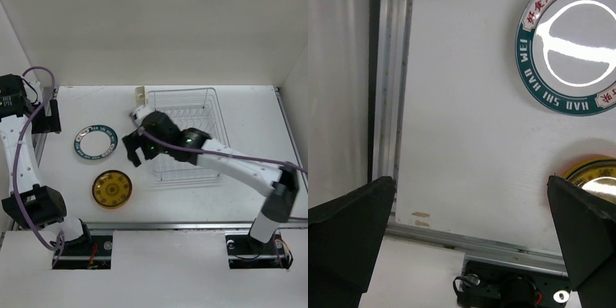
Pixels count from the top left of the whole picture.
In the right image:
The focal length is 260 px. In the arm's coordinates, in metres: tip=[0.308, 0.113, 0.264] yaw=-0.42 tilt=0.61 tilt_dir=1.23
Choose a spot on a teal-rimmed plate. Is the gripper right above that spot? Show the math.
Teal-rimmed plate: at (589, 50)
Where the gripper would land: (485, 117)
Offset right in the picture ≈ 0.140 m
Offset up in the picture ≈ 0.091 m
Picture right, in the arm's axes = (cos(yaw), sin(yaw)) = (cos(-0.42), sin(-0.42)) = (0.913, -0.408)
Picture up, in the arm's axes = (-sin(yaw), cos(yaw)) = (0.408, 0.913)
Move = offset right * picture right + offset up * picture up = 0.140 * (0.913, -0.408) + 0.091 * (0.408, 0.913) = (0.165, 0.026) m
Goal = tip + move = (0.308, 0.113) + (0.165, 0.026) = (0.473, 0.139) m
Length of the move = sqrt(0.165^2 + 0.026^2) = 0.167 m
Lined up (within 0.02 m)? 0.167 >= 0.02, so no
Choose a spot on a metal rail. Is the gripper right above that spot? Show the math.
Metal rail: at (391, 90)
Where the gripper would land: (485, 117)
Offset right in the picture ≈ -0.144 m
Offset up in the picture ≈ 0.041 m
Picture right, in the arm's axes = (cos(yaw), sin(yaw)) = (cos(-0.42), sin(-0.42)) = (0.913, -0.408)
Picture up, in the arm's axes = (-sin(yaw), cos(yaw)) = (0.408, 0.913)
Move = offset right * picture right + offset up * picture up = -0.144 * (0.913, -0.408) + 0.041 * (0.408, 0.913) = (-0.115, 0.096) m
Goal = tip + move = (0.308, 0.113) + (-0.115, 0.096) = (0.193, 0.209) m
Length of the move = sqrt((-0.115)^2 + 0.096^2) = 0.150 m
Lined up (within 0.02 m)? 0.150 >= 0.02, so no
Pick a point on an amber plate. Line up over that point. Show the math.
Amber plate: at (610, 188)
Where the gripper would land: (485, 117)
Offset right in the picture ≈ 0.191 m
Offset up in the picture ≈ -0.106 m
Picture right, in the arm's axes = (cos(yaw), sin(yaw)) = (cos(-0.42), sin(-0.42)) = (0.913, -0.408)
Picture up, in the arm's axes = (-sin(yaw), cos(yaw)) = (0.408, 0.913)
Move = offset right * picture right + offset up * picture up = 0.191 * (0.913, -0.408) + (-0.106) * (0.408, 0.913) = (0.131, -0.175) m
Goal = tip + move = (0.308, 0.113) + (0.131, -0.175) = (0.439, -0.062) m
Length of the move = sqrt(0.131^2 + (-0.175)^2) = 0.219 m
Lined up before moving (within 0.02 m)? 0.219 >= 0.02, so no
